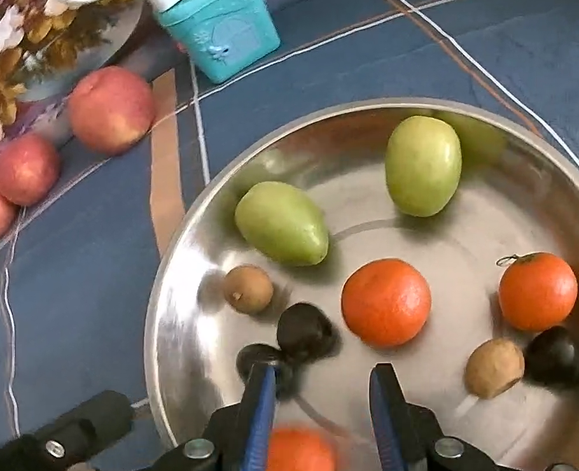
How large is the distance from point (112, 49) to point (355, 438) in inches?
14.89

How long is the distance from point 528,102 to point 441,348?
16.1 cm

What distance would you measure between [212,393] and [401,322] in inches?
3.95

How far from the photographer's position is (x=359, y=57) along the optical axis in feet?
0.86

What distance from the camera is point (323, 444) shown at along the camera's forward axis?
14.4cm

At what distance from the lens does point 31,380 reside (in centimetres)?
24.2

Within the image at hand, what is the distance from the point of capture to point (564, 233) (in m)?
0.15

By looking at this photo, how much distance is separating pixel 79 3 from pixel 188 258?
8.26 inches

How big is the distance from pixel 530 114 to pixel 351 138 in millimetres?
111

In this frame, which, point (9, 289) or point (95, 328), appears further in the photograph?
point (9, 289)

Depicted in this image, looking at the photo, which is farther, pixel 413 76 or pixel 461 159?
pixel 413 76

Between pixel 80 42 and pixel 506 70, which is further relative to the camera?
pixel 80 42

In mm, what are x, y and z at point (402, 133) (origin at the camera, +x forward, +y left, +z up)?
(174, -52, 49)

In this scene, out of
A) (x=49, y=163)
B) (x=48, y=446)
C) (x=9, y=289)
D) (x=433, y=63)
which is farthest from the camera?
(x=49, y=163)

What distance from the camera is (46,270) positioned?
11.14 inches

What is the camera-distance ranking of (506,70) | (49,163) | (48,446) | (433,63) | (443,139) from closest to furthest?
(48,446) < (443,139) < (506,70) < (433,63) < (49,163)

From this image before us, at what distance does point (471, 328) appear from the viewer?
15.9 cm

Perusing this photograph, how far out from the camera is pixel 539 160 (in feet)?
0.50

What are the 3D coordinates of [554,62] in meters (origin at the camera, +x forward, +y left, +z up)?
(0.206, -0.178, 0.126)

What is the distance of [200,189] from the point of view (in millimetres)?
242

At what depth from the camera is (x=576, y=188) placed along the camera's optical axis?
0.452ft

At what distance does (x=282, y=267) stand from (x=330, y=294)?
0.03 m

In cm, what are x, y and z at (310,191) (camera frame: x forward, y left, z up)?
(21.6, -1.1, 2.5)
